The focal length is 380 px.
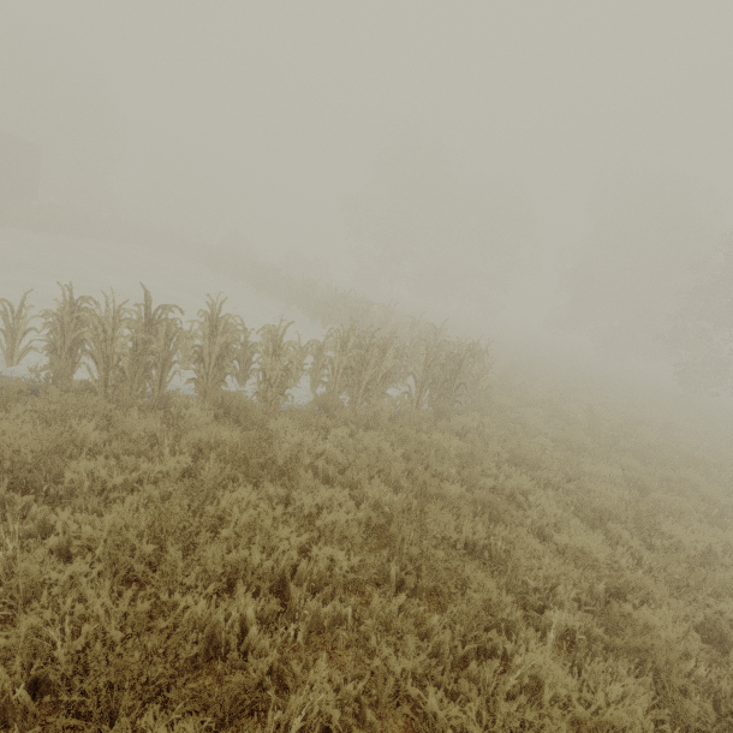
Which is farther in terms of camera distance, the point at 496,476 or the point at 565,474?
the point at 565,474

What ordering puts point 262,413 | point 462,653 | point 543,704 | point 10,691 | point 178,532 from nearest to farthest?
point 10,691 < point 543,704 < point 462,653 < point 178,532 < point 262,413

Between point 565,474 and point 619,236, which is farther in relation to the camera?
point 619,236

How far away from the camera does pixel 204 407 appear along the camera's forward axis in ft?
21.3

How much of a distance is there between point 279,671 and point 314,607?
1.69ft

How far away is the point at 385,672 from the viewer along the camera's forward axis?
9.79ft

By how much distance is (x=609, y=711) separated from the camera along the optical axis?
2.77 meters

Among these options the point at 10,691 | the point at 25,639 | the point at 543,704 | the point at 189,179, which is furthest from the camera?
the point at 189,179

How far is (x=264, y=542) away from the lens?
3.81m

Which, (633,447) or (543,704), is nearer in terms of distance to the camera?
(543,704)

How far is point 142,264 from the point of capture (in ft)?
81.4

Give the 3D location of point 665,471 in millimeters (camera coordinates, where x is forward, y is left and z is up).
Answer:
(8902, -6905, -2423)

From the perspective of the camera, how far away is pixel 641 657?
392 centimetres

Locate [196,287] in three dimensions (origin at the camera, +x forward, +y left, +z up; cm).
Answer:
(2160, 956, 445)

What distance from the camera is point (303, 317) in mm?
20119

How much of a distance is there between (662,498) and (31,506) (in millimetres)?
9458
